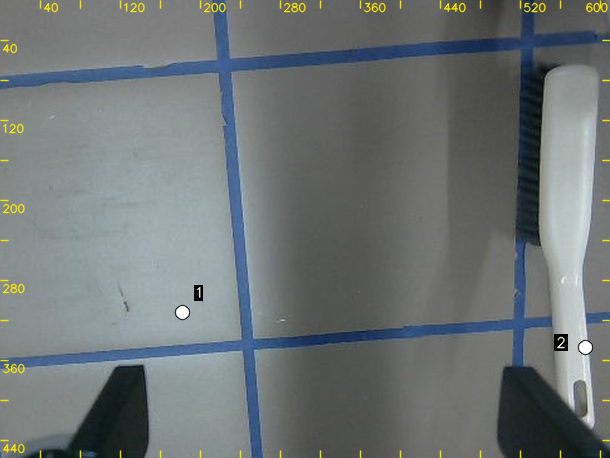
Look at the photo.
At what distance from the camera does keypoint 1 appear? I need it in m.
About 0.507 meters.
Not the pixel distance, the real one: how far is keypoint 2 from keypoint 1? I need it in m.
Straight line: 0.324 meters.
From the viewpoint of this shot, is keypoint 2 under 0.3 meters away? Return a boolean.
false
